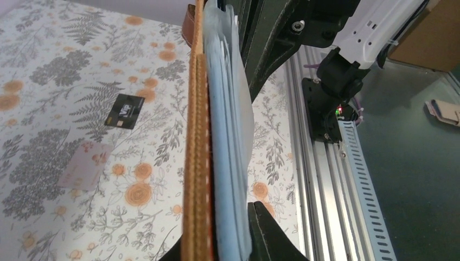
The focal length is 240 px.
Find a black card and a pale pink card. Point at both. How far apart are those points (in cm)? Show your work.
Black card: at (127, 107), depth ≈ 46.4 cm
Pale pink card: at (85, 167), depth ≈ 37.6 cm
Gap in the image plane ≈ 10.9 cm
Depth gap = 46.4 − 37.6 = 8.8 cm
Straight-line distance = √(gap in the image plane² + depth gap²) = √(10.9² + 8.8²) = 14.0 cm
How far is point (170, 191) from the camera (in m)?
0.381
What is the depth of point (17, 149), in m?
0.373
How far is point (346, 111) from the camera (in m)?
0.567
